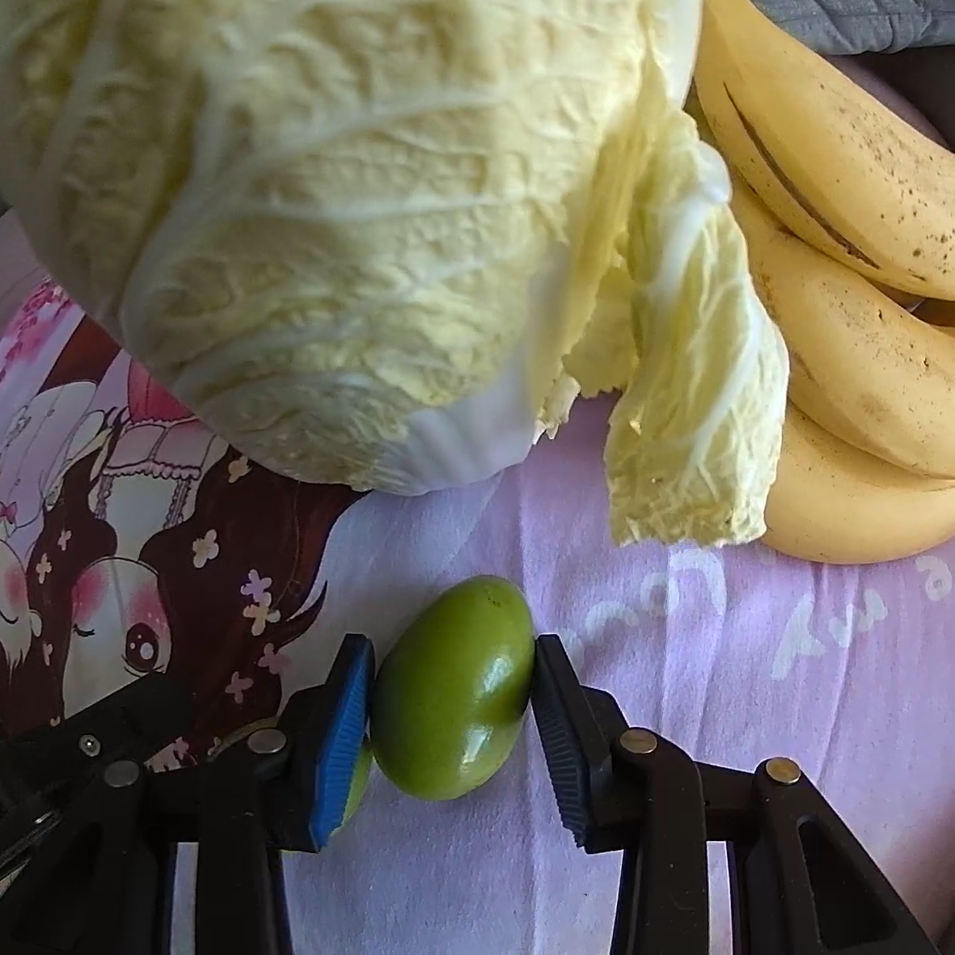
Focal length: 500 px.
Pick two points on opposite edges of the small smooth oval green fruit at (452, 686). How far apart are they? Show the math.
True size ≈ 3.3 cm
Edges: (378, 671), (527, 702)
Size in the image = √((527 − 378)² + (702 − 671)²) = 152 px
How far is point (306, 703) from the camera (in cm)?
9.2
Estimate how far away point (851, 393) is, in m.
0.075
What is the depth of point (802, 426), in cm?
8.9
